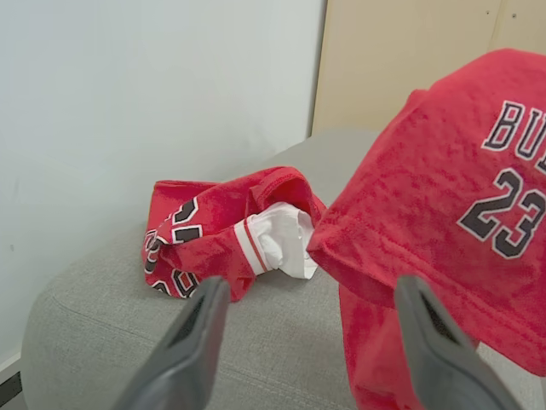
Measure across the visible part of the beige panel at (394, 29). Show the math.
Real size ~ 55.3 cm
Opposite edges: (325, 21), (491, 41)
Size in pixels = sqrt((491 - 325)**2 + (41 - 21)**2) = 167 px
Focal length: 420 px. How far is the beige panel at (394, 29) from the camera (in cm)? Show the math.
Depth = focal length * real size / size in pixels = 420 * 55.3 / 167 = 139.1 cm
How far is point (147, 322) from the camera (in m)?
0.410
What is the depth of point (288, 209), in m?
0.398
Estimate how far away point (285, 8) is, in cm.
124.7
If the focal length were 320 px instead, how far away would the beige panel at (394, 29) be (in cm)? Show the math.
Depth = focal length * real size / size in pixels = 320 * 55.3 / 167 = 106.0 cm
